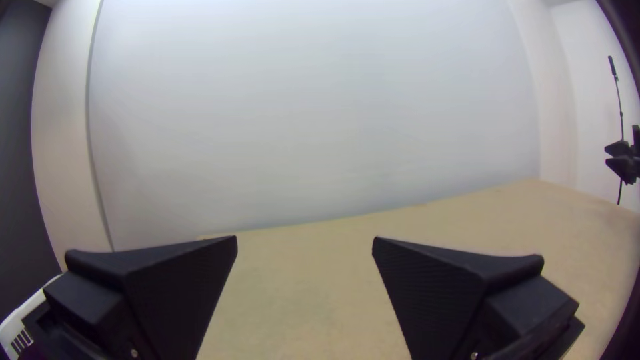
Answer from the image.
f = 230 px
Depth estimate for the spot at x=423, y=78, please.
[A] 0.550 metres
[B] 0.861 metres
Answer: A
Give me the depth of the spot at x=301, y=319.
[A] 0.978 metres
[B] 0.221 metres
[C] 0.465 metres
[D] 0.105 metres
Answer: B
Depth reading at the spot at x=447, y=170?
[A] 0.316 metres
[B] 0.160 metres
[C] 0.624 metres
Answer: C
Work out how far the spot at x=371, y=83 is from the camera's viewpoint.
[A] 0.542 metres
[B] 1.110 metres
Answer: A
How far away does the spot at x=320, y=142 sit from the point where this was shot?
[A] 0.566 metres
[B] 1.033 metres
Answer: A
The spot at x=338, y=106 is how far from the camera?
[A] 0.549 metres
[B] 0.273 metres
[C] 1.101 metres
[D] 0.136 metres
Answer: A
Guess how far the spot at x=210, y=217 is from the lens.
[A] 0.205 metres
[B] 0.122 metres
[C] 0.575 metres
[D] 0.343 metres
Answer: C
